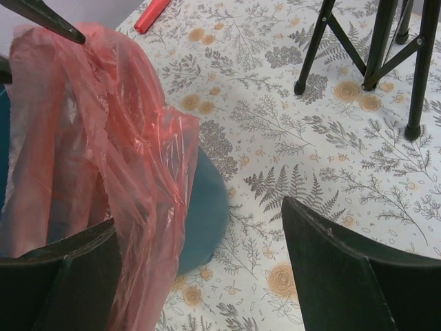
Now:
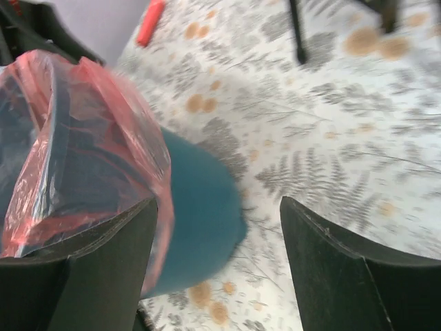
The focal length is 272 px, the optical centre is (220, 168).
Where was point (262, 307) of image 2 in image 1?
[236, 292]
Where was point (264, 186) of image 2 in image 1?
[251, 189]
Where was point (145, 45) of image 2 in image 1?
[141, 33]
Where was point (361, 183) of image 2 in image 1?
[332, 199]
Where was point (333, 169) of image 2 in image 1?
[312, 185]
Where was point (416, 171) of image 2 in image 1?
[374, 197]
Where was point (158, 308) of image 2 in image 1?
hidden
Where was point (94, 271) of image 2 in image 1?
on the gripper
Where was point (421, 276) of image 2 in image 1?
on the gripper
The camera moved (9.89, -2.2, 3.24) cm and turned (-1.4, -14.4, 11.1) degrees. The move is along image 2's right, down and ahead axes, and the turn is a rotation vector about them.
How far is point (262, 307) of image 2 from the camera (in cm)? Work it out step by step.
Same point in image 1: (236, 292)
Lens distortion: small
Without the rotation = (236, 292) rotated by (1.4, 14.4, -11.1) degrees = (331, 279)
Shift in x = 331 − 262 = 69 px
Pixels from centre = 331 − 220 = 111 px
Depth = (focal length × move right − pixels from centre × move ahead) ÷ shift = (272 × 9.89 − 111 × 3.24) ÷ 69 = (2690.08 − 359.64) ÷ 69 = 2330.44 ÷ 69 = 33.8 cm
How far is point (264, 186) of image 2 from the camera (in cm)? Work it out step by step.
Same point in image 1: (251, 189)
Lens distortion: small
Without the rotation = (251, 189) rotated by (1.4, 14.4, -11.1) degrees = (326, 170)
Shift in x = 326 − 264 = 62 px
Pixels from centre = 326 − 220 = 106 px
Depth = (focal length × move right − pixels from centre × move ahead) ÷ shift = (272 × 9.89 − 106 × 3.24) ÷ 62 = (2690.08 − 343.44) ÷ 62 = 2346.64 ÷ 62 = 37.8 cm
